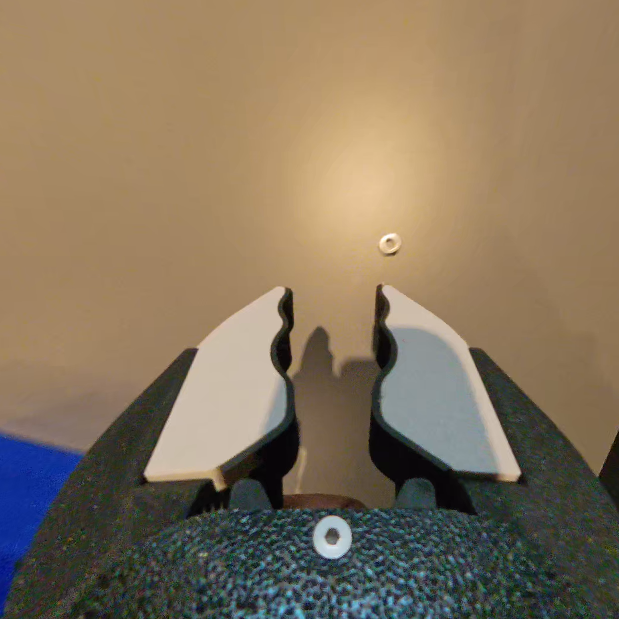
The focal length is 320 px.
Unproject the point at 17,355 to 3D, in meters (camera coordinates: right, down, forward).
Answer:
(-0.248, 0.041, 0.300)

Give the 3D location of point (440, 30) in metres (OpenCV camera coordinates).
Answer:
(0.091, -0.189, 0.218)

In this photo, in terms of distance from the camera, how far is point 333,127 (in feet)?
0.78

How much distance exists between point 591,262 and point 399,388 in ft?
0.74

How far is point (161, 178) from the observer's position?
26.3 centimetres

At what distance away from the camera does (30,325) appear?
295 millimetres

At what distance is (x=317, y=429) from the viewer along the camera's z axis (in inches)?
10.17

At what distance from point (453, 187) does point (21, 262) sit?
0.35 meters

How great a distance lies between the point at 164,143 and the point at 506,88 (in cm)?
24.8

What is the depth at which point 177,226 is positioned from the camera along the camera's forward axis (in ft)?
0.87

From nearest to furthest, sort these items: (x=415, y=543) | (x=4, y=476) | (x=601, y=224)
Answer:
(x=415, y=543), (x=601, y=224), (x=4, y=476)

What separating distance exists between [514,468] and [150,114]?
0.31 meters

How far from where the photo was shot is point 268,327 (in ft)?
0.34

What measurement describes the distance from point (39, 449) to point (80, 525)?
30.8 cm

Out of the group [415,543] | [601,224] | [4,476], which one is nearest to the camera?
[415,543]

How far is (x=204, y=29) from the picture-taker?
0.25 metres

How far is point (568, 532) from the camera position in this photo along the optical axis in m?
0.05

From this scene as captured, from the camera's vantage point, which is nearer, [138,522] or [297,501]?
[138,522]

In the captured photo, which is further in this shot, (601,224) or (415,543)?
(601,224)

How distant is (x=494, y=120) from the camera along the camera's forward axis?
0.22m

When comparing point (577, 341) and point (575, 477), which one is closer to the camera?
point (575, 477)

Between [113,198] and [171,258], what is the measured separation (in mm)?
65

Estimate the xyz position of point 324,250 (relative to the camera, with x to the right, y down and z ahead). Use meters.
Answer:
(0.014, -0.044, 0.245)
